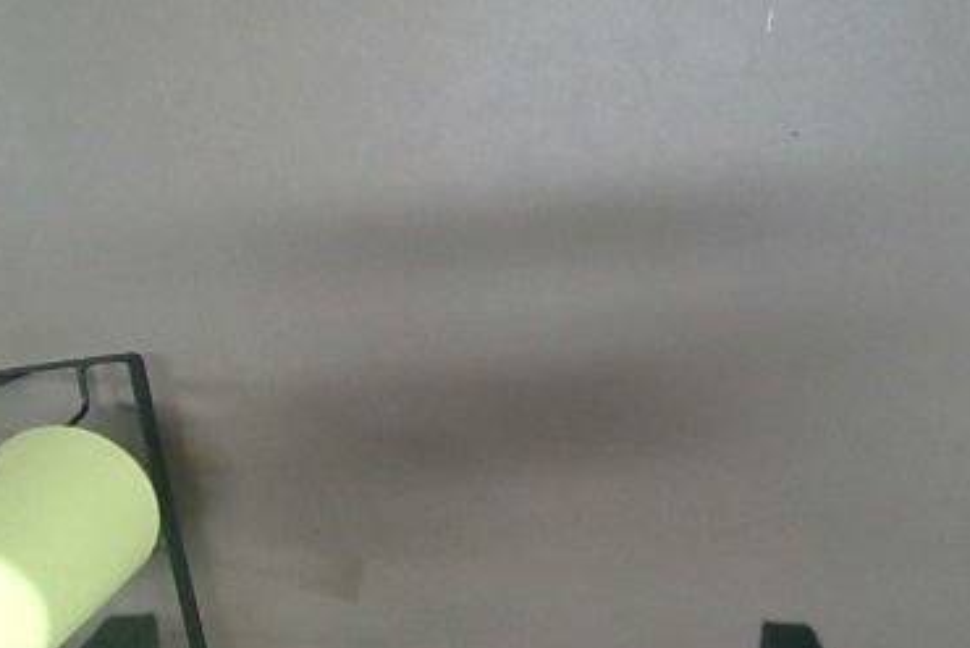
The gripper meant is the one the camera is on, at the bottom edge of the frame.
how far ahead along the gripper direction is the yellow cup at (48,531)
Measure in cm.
19.3 cm.
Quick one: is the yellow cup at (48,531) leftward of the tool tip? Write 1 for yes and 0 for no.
1
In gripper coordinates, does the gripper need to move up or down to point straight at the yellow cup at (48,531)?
Down.
